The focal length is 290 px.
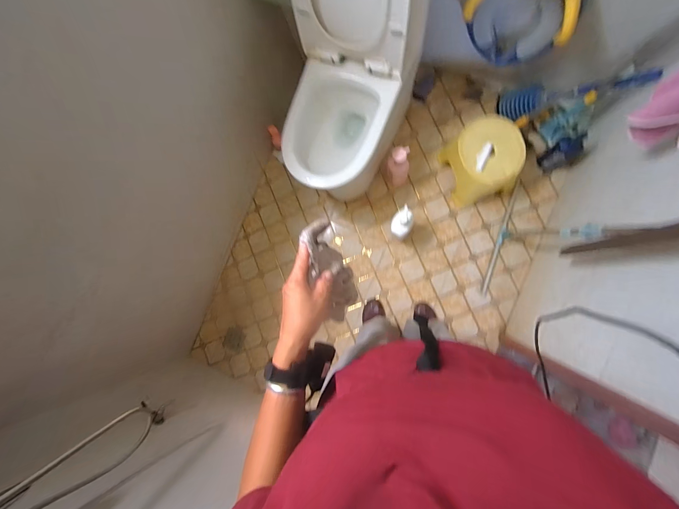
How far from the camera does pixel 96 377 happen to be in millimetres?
973

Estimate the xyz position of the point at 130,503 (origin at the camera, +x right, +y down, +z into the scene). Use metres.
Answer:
(-0.499, 0.594, 0.703)

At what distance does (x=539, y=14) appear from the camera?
0.914 metres

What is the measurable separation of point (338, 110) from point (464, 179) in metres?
0.563

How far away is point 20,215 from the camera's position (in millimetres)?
602

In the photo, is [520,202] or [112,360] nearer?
[112,360]

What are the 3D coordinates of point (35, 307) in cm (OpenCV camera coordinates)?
(-75.5, 13.1, 73.1)

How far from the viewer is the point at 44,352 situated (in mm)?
796

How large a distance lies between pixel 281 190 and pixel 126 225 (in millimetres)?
678

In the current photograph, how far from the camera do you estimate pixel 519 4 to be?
911 mm

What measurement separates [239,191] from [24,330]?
2.986 ft

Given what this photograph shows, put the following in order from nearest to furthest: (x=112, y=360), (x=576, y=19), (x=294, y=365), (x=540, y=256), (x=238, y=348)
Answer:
(x=294, y=365) → (x=576, y=19) → (x=112, y=360) → (x=540, y=256) → (x=238, y=348)

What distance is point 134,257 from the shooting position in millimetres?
977

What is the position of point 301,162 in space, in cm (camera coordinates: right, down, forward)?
(-13.8, -33.0, 105.5)

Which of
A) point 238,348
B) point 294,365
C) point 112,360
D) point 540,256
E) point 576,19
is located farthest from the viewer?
point 238,348

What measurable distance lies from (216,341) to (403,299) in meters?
0.898

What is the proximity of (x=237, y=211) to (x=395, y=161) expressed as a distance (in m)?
0.805

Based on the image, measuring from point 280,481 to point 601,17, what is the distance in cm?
130.9

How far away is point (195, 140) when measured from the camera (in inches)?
44.18

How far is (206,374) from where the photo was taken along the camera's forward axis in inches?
52.99

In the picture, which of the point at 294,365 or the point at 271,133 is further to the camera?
the point at 271,133

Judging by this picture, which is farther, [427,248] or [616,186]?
[427,248]

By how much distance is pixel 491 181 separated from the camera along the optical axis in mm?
1091
